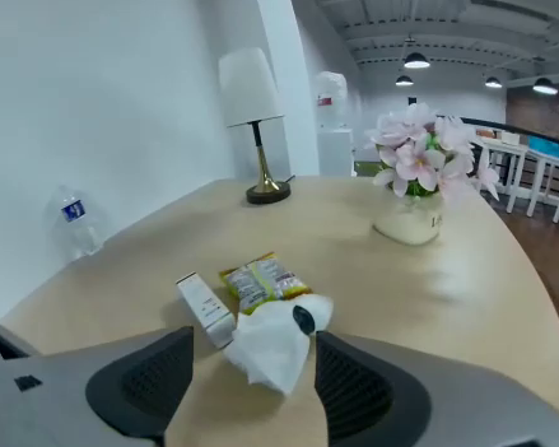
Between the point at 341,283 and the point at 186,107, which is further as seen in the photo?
the point at 186,107

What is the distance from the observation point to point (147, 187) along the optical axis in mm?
602

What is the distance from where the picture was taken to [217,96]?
837 millimetres

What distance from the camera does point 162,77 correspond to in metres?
0.578

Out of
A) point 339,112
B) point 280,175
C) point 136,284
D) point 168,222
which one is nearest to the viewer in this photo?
point 136,284

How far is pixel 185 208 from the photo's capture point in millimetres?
595

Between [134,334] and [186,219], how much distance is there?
0.361 metres

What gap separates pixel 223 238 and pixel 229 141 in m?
0.757

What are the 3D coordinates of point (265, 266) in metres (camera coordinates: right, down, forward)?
(-0.018, 0.056, 0.242)

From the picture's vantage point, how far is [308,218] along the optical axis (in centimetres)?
40.3

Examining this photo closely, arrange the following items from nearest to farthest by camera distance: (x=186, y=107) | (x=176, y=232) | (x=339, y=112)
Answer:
(x=176, y=232) → (x=186, y=107) → (x=339, y=112)

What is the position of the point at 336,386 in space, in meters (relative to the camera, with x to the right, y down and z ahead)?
(0.026, 0.067, 0.064)

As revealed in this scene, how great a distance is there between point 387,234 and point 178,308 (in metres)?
0.338

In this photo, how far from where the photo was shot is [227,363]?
0.155 meters

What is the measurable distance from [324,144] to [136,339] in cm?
168.8

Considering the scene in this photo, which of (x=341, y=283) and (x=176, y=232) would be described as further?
(x=176, y=232)

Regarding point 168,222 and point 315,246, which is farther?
point 168,222

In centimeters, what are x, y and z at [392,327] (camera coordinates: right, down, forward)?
(11.8, 10.4, 16.8)

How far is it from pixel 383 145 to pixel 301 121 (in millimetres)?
1041

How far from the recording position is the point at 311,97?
1260mm

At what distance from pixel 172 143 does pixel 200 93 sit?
297 millimetres

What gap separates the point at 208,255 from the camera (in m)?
0.330

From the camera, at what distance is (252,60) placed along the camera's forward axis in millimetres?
361
